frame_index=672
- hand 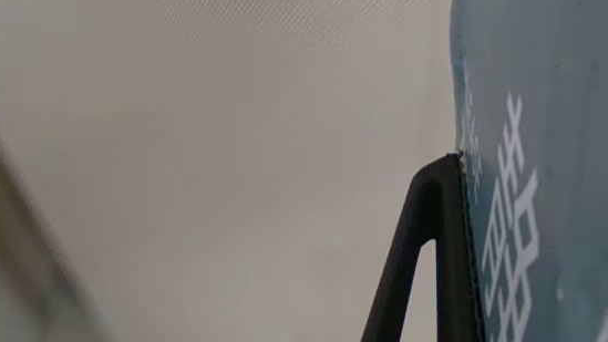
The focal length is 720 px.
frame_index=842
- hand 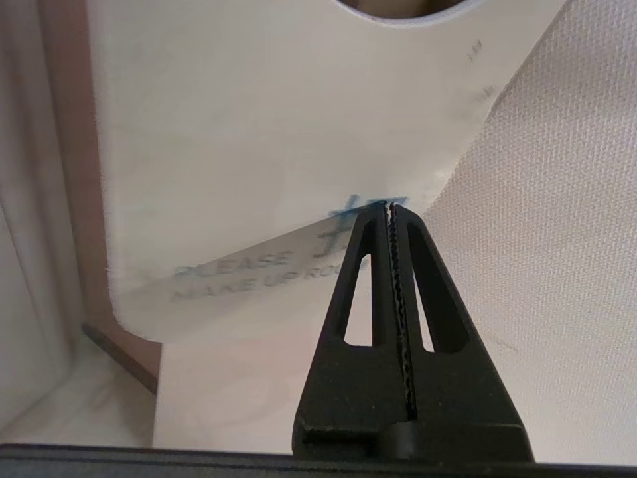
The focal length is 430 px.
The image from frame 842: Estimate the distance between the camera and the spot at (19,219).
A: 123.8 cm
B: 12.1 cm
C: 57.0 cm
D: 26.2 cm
C
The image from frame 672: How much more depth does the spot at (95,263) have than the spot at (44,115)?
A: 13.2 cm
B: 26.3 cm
A
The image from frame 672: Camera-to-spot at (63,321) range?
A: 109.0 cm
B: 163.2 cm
A
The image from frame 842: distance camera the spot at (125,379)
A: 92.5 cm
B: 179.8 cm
A
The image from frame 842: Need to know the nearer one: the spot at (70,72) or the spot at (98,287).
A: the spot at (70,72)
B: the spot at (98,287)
A
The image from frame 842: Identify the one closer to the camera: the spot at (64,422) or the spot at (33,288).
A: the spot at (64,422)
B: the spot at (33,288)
B
